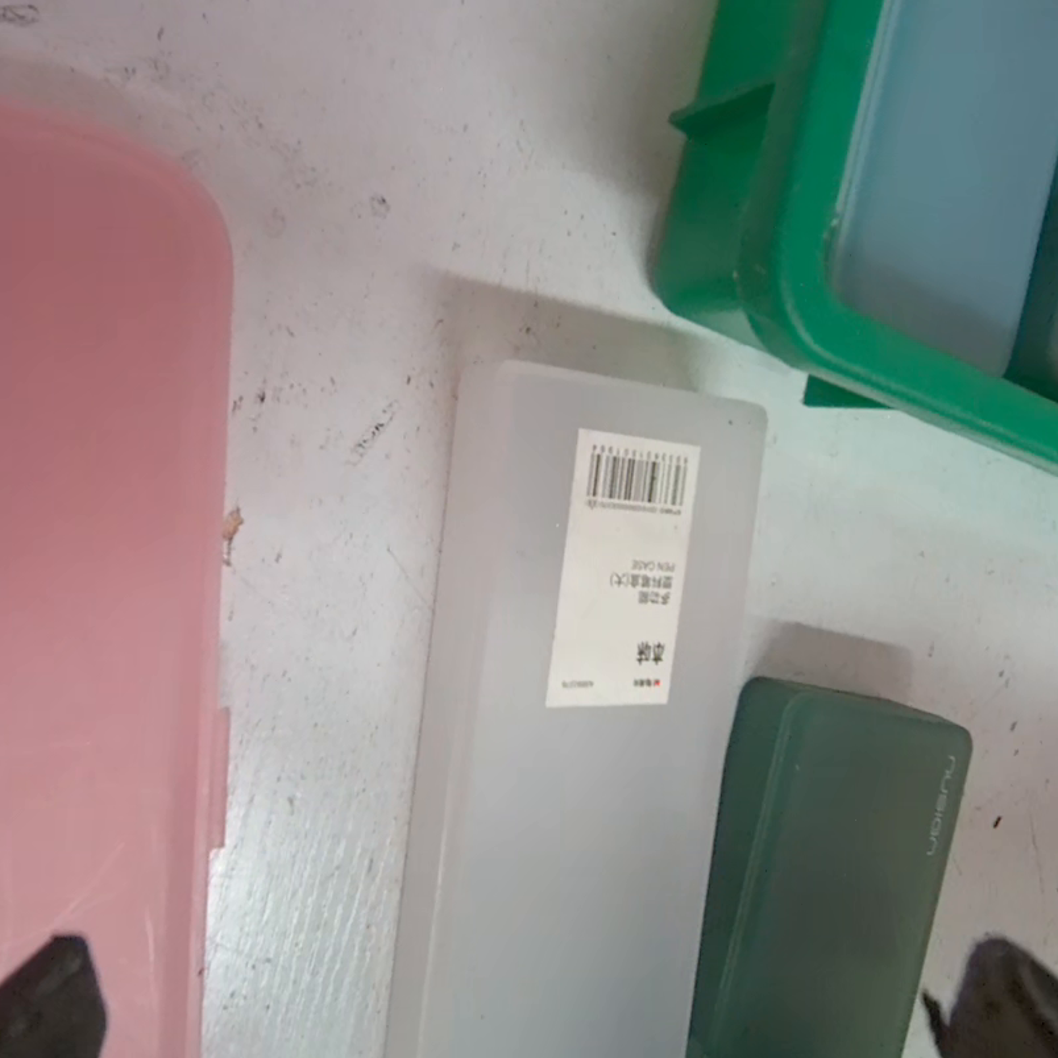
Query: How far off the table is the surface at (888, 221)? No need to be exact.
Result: Its height is 20 mm.
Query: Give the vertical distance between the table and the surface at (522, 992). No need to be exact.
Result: Its height is 23 mm.
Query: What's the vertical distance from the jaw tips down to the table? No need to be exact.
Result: The tips are 104 mm up.
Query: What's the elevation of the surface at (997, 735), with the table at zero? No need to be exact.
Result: Its height is 0 mm.
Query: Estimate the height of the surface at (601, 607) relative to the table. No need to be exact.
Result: It's 26 mm up.
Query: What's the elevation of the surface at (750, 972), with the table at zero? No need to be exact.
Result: Its height is 21 mm.
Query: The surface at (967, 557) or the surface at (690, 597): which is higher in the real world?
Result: It's the surface at (690, 597).
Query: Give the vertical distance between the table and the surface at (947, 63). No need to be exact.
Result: Its height is 20 mm.
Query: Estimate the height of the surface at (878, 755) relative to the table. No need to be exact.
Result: It's 24 mm up.
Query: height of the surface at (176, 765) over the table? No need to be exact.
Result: It's 15 mm up.
